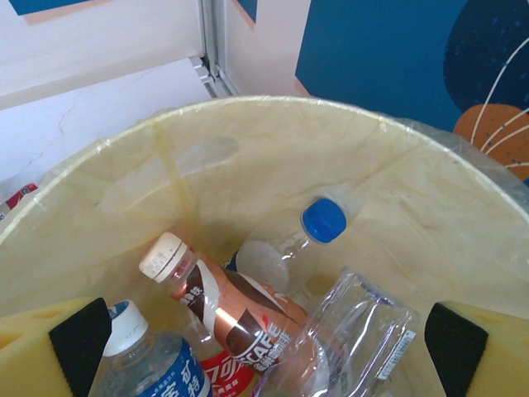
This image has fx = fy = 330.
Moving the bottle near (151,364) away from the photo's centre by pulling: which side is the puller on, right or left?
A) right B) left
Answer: B) left
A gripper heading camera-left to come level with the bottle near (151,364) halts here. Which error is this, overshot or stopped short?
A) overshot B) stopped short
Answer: B) stopped short
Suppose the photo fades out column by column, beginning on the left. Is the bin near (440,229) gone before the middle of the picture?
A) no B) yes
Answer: A) no
